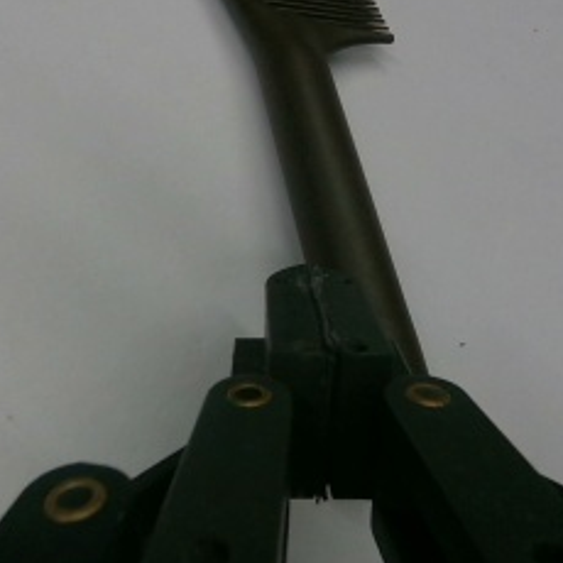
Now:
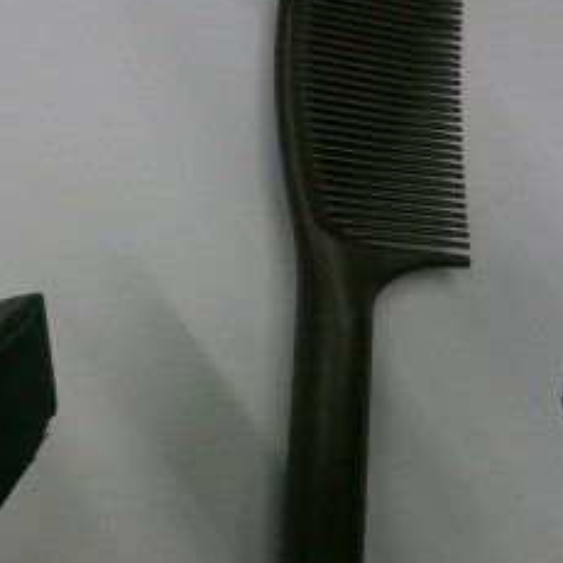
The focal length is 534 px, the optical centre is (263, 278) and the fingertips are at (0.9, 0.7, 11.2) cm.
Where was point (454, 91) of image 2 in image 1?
out of view
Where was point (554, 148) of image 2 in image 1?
out of view
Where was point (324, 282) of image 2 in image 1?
[276, 37]
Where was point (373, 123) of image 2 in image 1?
out of view
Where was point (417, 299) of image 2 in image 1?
[358, 82]
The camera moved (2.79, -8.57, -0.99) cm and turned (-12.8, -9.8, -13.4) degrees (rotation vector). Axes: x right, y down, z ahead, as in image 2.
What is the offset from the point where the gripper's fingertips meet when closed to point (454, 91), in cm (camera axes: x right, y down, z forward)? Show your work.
In image 1: out of view, so can't triangulate
Depth: about 14.7 cm
Right of the camera = (x - centre x) * depth / focal length = (454 - 263) * 14.7 / 534 = 5.3 cm
Down from the camera = (y - centre y) * depth / focal length = (91 - 278) * 14.7 / 534 = -5.1 cm
Offset = (right, down, depth) - fingertips = (5.3, -5.1, 14.7) - (0.9, 0.7, 11.2) = (4.4, -5.8, 3.5) cm
Between the fingers? no
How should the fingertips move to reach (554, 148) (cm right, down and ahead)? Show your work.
In image 1: out of view, so can't triangulate
Depth: about 15.1 cm
Right of the camera = (x - centre x) * depth / focal length = (554 - 263) * 15.1 / 534 = 8.2 cm
Down from the camera = (y - centre y) * depth / focal length = (148 - 278) * 15.1 / 534 = -3.7 cm
Offset = (right, down, depth) - fingertips = (8.2, -3.7, 15.1) - (0.9, 0.7, 11.2) = (7.3, -4.4, 3.9) cm
Between the fingers? no
